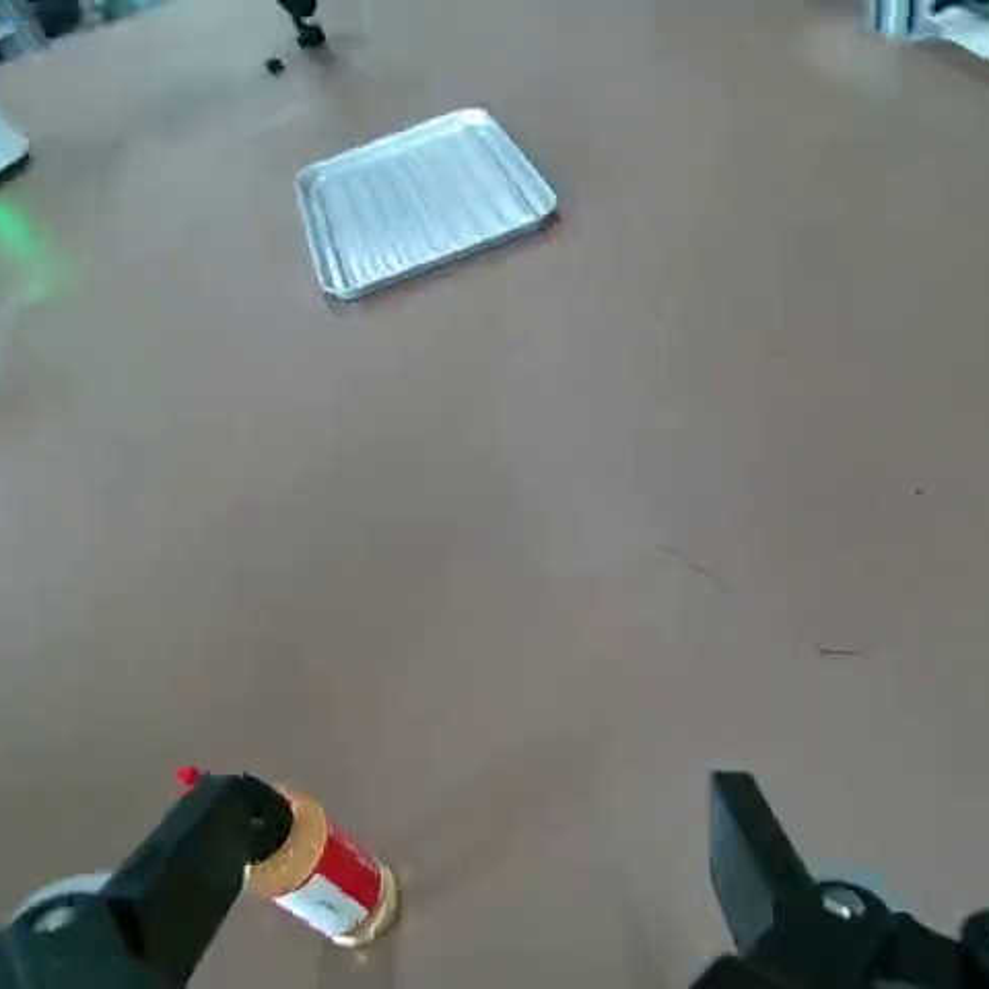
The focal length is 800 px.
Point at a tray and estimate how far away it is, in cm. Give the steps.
Location: (415, 200)
Opposite edges: (308, 241), (526, 158)
Apparent size = √((526 − 308)² + (241 − 158)²) = 233 px
Real size ≈ 20.2 cm
Distance = focal length × real size / apparent size = 800 × 20.2 / 233 = 69.4 cm
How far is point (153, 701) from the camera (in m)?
0.41
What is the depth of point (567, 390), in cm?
49.3
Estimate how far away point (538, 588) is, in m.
0.40
